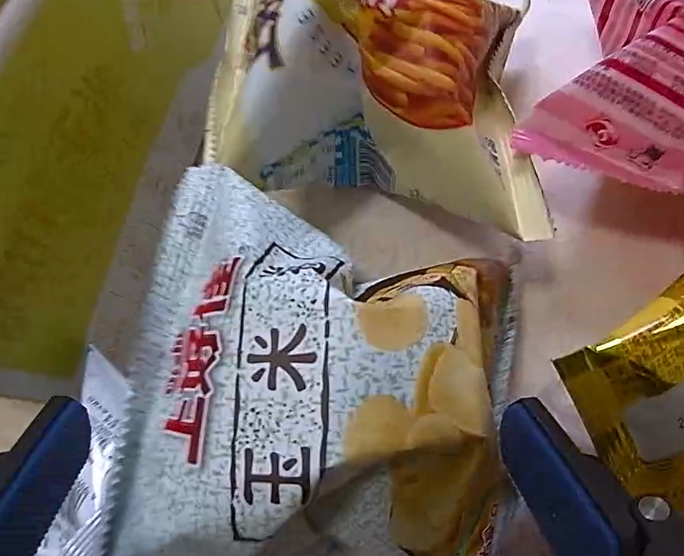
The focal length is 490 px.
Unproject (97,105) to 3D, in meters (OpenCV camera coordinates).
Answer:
(-0.086, -0.062, 0.149)

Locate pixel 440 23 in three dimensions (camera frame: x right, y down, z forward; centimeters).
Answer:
(3.0, -7.3, 12.4)

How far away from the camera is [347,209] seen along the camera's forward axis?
190 millimetres

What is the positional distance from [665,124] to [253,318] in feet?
0.41

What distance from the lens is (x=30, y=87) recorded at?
119 mm

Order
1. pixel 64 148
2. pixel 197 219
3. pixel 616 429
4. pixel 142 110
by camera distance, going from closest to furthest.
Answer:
pixel 616 429 < pixel 197 219 < pixel 64 148 < pixel 142 110

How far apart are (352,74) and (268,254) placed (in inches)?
2.44

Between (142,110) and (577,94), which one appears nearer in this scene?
(577,94)

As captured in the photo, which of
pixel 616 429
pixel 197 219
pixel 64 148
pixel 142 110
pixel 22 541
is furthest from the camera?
pixel 142 110

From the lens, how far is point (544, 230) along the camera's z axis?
0.13 meters

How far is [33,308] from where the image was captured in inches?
5.53

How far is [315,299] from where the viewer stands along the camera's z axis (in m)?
0.10

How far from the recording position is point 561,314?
156mm

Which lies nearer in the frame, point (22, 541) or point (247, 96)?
point (22, 541)

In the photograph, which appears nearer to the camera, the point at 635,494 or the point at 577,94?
the point at 635,494

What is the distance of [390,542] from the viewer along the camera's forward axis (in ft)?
0.33

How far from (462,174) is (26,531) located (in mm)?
136

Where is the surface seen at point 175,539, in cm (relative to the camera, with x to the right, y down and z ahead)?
(-3.5, 5.8, 9.1)

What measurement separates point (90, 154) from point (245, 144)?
0.211ft

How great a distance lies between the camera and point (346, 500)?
97 millimetres

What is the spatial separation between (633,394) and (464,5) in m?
0.12

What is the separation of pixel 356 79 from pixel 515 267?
85mm

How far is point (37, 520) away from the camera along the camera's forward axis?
2.80 inches
